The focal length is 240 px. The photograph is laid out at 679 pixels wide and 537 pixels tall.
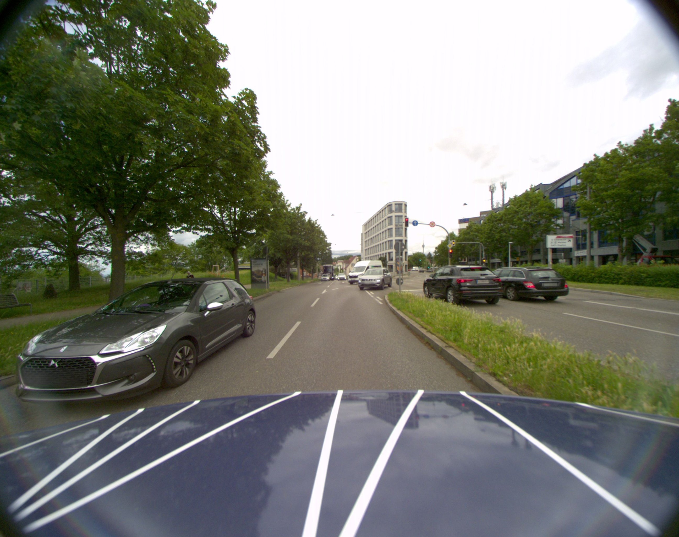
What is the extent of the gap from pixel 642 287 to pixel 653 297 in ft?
24.3

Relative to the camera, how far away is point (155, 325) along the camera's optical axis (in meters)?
3.44

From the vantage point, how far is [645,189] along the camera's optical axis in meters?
17.9

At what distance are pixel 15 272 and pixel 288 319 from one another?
15.3 meters

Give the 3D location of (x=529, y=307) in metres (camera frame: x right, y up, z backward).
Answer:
(7.14, -1.40, -9.05)

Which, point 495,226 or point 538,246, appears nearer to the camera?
point 538,246

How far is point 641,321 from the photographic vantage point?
6.69 metres

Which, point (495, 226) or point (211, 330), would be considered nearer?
point (211, 330)

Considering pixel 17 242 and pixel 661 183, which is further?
pixel 661 183

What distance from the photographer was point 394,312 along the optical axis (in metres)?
8.26

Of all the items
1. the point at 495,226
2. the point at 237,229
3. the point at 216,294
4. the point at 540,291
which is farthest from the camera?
the point at 495,226

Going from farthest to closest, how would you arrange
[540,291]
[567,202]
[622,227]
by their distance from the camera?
1. [567,202]
2. [622,227]
3. [540,291]

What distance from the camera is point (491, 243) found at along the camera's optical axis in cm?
5448

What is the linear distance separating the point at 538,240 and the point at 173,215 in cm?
4597

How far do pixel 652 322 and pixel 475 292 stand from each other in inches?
169

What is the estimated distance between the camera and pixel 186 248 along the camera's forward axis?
247 feet

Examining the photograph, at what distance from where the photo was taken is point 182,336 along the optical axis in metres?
3.44

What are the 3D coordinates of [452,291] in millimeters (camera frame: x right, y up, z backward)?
(4415, -824, -9414)

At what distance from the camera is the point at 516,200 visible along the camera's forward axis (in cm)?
4103

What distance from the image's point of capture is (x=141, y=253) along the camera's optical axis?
15.0 metres

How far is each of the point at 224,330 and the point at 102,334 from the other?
67.7 inches

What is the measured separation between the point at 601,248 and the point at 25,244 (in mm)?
50587

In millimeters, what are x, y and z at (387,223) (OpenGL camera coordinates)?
(14046, 14535, -72636)
